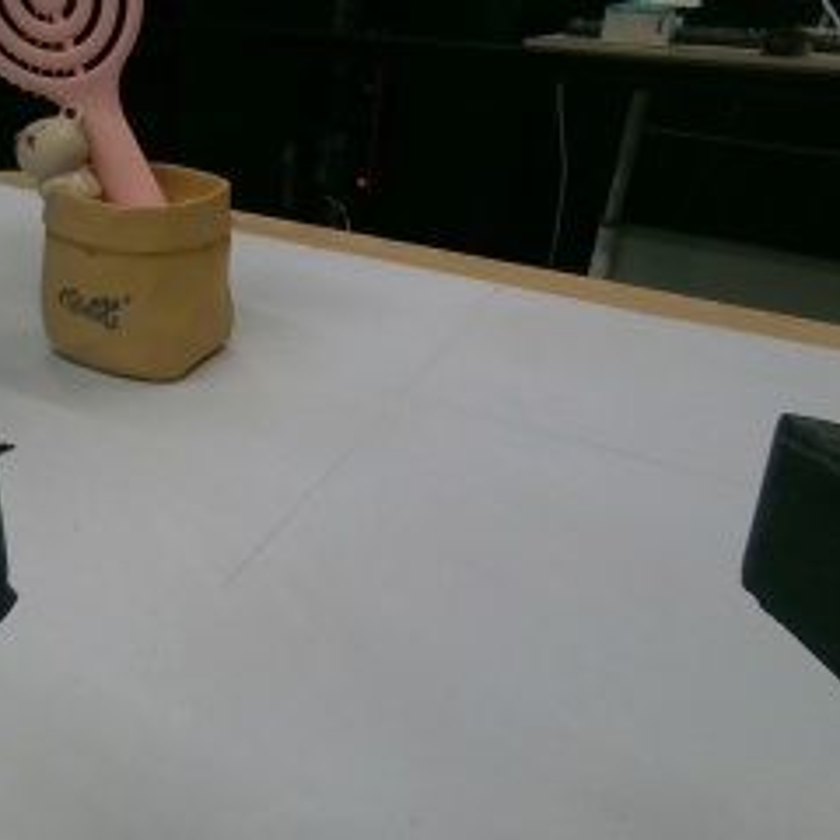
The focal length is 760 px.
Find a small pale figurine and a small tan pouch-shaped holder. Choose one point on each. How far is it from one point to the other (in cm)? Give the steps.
Small pale figurine: at (50, 148), depth ≈ 29.4 cm
Small tan pouch-shaped holder: at (138, 306), depth ≈ 30.7 cm
Gap in the image plane ≈ 6.7 cm
Depth gap = 30.7 - 29.4 = 1.3 cm
Straight-line distance = √(gap in the image plane² + depth gap²) = √(6.7² + 1.3²) = 6.8 cm
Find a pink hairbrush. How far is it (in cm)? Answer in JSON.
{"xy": [68, 64], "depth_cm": 29.4}
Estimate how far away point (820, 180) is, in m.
1.410
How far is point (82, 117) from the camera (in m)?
0.302
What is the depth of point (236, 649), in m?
0.201
